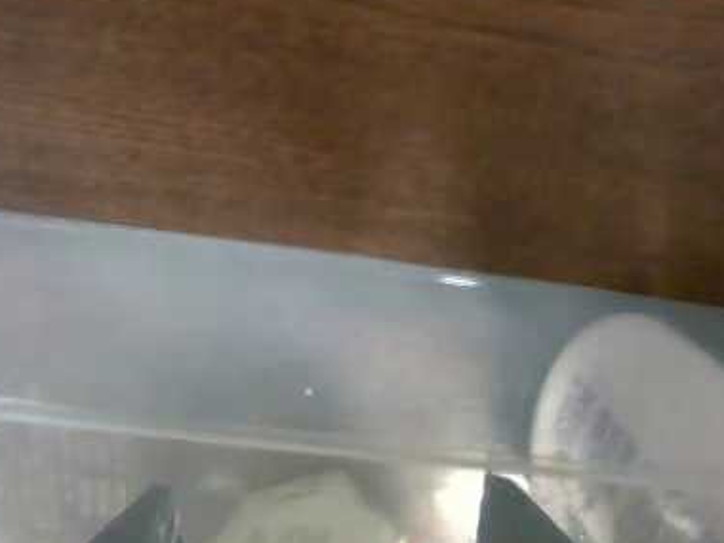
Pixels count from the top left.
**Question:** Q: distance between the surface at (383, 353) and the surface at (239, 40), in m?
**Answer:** About 0.068 m

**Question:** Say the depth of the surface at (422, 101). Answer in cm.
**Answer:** About 11.6 cm

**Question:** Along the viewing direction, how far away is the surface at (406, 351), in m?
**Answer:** About 0.134 m

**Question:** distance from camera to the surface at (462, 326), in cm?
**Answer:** About 13.3 cm

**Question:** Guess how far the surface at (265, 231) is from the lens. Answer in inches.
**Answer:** About 4.8 in

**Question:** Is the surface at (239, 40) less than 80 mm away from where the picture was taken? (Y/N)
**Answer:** N

